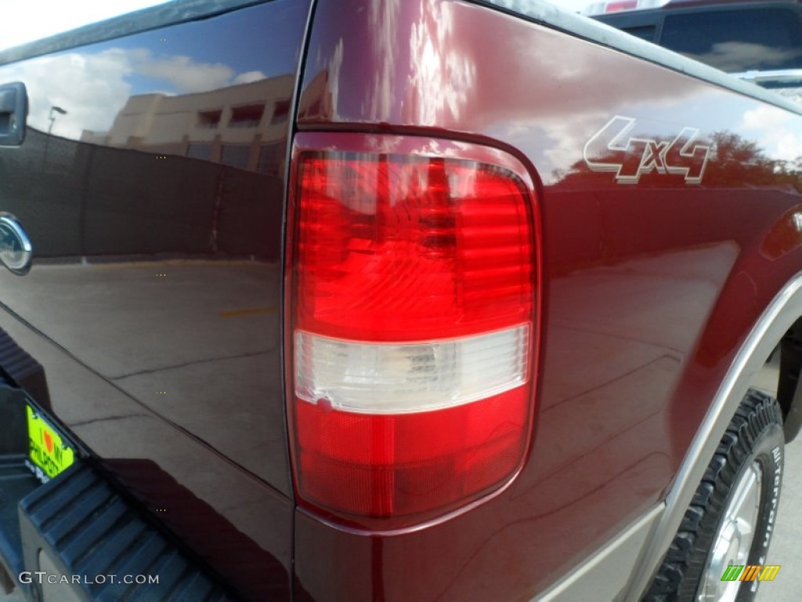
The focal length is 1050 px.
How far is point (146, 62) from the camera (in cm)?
138.0
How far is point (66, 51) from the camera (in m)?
1.527
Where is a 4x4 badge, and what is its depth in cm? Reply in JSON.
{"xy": [644, 154], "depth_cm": 138.6}
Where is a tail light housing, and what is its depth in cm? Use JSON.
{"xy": [407, 323], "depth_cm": 119.0}
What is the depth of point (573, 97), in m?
1.293
